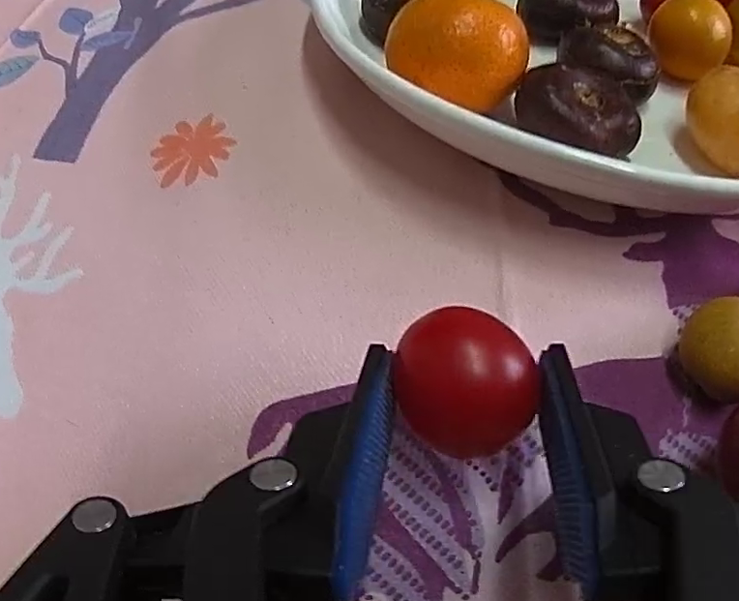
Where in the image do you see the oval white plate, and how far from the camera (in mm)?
[600, 186], 150 mm

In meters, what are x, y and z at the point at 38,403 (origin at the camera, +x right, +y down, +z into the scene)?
(-0.094, 0.031, 0.148)

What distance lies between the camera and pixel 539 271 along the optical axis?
167mm

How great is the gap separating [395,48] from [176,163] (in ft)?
0.281

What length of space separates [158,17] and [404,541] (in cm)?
25.9

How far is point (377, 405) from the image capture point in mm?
105

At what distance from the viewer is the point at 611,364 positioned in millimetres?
149

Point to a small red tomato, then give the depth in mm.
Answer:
(466, 381), 110 mm

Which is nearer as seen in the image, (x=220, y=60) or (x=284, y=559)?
(x=284, y=559)

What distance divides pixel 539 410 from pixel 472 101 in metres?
0.101

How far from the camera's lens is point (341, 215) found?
18.2 centimetres

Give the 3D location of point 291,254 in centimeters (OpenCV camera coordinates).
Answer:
(-2.3, -1.3, 17.5)

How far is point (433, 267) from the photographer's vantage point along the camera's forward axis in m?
0.170

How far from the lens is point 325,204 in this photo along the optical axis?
0.606ft

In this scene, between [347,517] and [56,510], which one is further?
[56,510]

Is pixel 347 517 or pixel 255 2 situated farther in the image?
pixel 255 2

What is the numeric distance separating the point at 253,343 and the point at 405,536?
0.210ft

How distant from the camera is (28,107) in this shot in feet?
0.735

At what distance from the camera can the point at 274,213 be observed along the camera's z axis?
183mm
